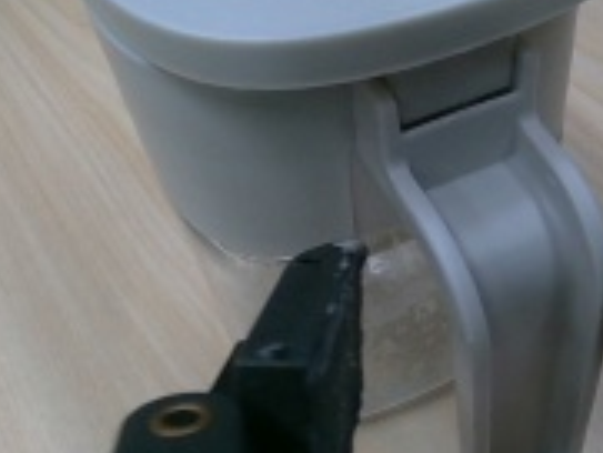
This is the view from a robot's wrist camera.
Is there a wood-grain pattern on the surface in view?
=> Yes, there is.
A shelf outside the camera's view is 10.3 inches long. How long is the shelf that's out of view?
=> The shelf is 10.3 inches long.
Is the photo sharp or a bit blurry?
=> The photo is a bit blurry and lacks fine detail.
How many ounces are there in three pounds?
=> There are 48 ounces in three pounds.
which one is more distant the jug near (338,58) or the point at (421,404)
=> the point at (421,404)
depth of the point at (128,274)
=> 205 millimeters
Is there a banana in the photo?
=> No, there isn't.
Is the point at (71,368) at a shallower depth than the point at (511,118)?
=> no
